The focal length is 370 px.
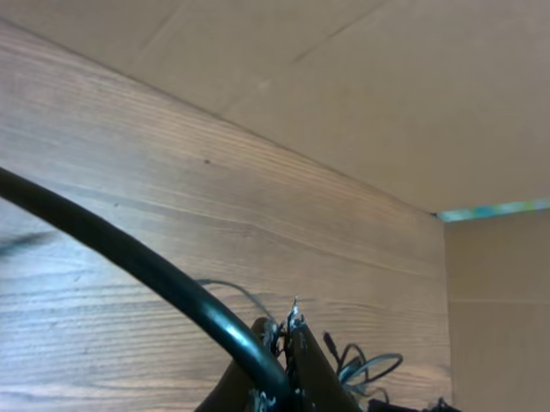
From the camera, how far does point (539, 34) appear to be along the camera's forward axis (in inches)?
14.71

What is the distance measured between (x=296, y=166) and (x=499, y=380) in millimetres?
689

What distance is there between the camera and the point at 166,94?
53.5cm

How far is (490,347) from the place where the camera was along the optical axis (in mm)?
861

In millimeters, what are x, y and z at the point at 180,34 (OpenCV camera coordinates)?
(-107, -194, 424)

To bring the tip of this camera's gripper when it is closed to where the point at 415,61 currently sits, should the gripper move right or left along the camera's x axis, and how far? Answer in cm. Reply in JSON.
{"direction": "right", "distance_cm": 16.2}

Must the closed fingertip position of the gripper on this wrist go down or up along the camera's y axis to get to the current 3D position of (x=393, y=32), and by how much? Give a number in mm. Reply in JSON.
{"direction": "up", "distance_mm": 219}

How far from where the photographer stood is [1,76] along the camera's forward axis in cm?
40.9

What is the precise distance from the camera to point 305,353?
73 mm

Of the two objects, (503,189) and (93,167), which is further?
(503,189)

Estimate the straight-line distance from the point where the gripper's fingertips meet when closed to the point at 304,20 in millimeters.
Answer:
372

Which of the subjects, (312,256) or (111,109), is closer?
(111,109)

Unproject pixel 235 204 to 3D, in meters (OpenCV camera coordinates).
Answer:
(-0.061, -0.003, 0.577)

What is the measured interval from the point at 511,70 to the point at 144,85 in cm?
46.6

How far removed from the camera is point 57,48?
0.451m

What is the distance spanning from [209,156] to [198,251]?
14.3 centimetres

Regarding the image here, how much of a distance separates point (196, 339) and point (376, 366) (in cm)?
40.6

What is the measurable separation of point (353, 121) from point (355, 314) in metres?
0.371

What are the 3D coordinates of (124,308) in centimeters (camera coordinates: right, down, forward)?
(-17.9, 12.2, 44.7)

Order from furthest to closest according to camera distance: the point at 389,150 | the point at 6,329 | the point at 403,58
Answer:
1. the point at 389,150
2. the point at 403,58
3. the point at 6,329

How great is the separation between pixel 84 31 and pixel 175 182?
20.7cm

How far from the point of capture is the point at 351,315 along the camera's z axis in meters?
0.706

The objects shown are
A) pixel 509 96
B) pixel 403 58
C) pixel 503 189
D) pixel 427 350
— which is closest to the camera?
pixel 403 58

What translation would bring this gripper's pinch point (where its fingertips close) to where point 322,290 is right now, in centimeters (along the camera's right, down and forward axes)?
(8.4, 11.8, 57.4)

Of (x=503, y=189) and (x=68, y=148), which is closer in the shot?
(x=68, y=148)

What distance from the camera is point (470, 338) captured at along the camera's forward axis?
0.899 m

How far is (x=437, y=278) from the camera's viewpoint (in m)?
0.943
